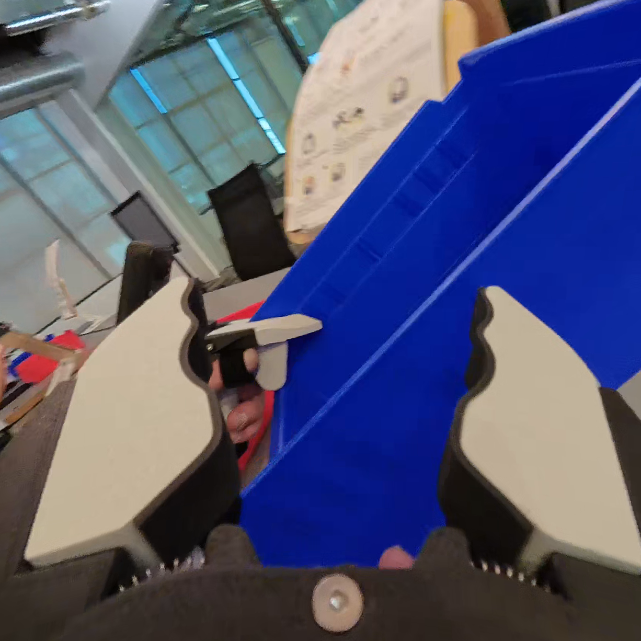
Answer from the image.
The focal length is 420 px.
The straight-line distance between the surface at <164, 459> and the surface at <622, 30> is 0.24 metres.
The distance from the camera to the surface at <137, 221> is 2.13 metres.
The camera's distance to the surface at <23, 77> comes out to 4.20 metres.
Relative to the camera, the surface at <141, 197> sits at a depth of 2.08 metres.
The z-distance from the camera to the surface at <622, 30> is 0.17 metres.
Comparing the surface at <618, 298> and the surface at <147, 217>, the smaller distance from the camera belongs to the surface at <618, 298>.
